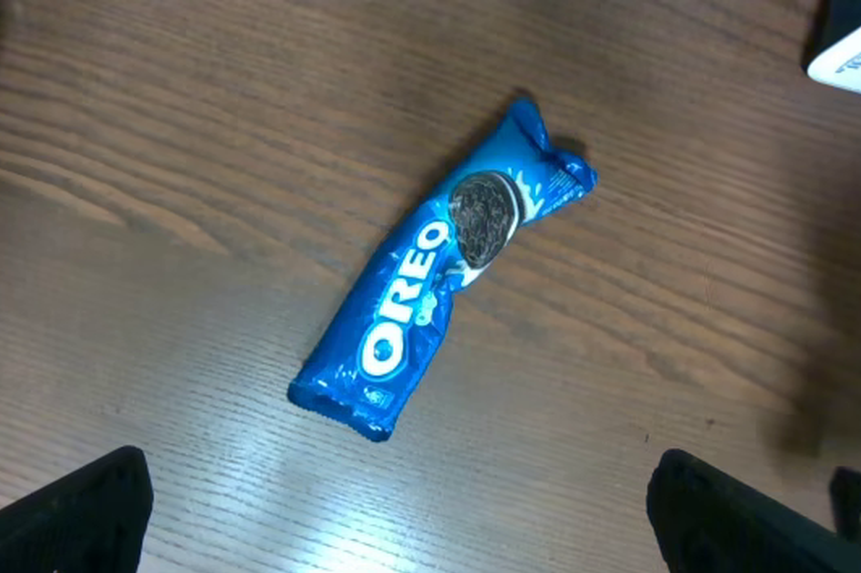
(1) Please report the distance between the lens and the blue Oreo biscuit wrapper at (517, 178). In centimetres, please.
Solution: 26.1 cm
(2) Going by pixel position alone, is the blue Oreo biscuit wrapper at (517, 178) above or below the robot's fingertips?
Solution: above
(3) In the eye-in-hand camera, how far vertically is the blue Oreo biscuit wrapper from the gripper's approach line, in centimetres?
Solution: up 0.8 cm
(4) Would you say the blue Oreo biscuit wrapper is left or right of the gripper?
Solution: right
